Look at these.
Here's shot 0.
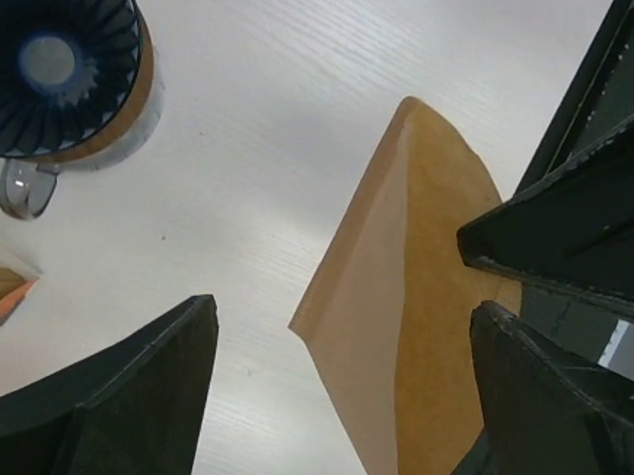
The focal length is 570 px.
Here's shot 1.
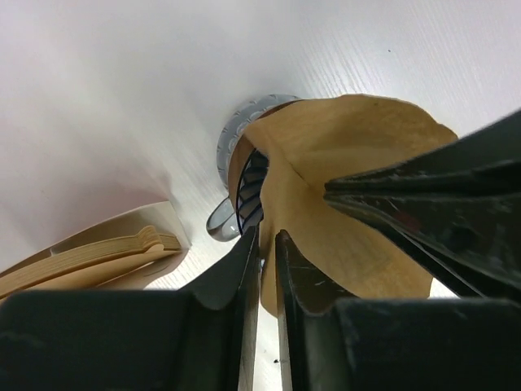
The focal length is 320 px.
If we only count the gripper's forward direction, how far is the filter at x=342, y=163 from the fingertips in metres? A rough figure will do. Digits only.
0.03
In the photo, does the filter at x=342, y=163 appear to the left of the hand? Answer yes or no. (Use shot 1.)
No.
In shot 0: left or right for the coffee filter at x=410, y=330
right
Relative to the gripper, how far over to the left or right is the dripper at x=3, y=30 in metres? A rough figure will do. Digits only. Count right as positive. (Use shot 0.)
-0.16
